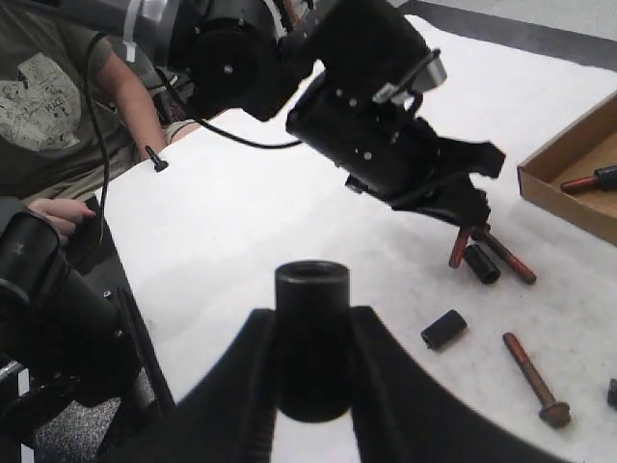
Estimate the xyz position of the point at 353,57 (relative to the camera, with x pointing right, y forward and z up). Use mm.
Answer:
(29, 305, 99)

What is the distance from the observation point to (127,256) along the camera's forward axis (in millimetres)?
630

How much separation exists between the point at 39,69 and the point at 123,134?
23.0 cm

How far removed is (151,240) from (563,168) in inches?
19.63

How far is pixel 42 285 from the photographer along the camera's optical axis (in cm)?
44.4

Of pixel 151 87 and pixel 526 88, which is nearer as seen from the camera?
pixel 526 88

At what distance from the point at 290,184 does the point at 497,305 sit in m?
0.31

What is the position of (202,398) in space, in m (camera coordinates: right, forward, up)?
(-0.017, 0.077, -0.030)

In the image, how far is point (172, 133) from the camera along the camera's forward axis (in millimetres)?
1188

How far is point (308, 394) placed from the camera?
0.11 meters

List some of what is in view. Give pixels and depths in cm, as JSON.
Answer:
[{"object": "upright black sleeve", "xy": [310, 290], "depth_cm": 10.8}]

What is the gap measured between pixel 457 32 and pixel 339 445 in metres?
0.63

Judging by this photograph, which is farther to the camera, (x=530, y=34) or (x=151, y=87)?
(x=151, y=87)

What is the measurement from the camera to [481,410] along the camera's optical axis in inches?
13.49

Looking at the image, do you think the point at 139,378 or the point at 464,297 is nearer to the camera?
the point at 464,297

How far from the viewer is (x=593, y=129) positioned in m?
0.47

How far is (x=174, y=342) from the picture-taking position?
0.49 meters

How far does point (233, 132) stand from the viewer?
76.5cm
